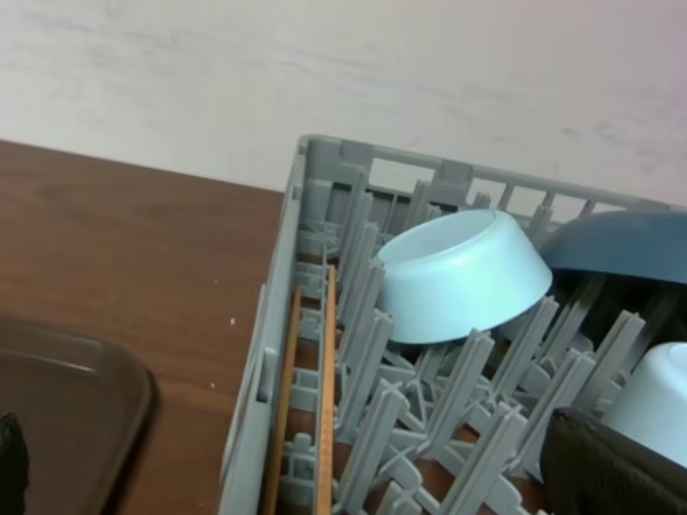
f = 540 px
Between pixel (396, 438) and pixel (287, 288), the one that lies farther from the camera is pixel (396, 438).
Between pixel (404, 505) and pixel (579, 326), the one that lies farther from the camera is pixel (579, 326).
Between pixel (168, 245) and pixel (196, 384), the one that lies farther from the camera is pixel (168, 245).
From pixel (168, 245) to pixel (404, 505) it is 13.4 inches.
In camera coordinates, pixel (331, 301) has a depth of 16.0 inches.
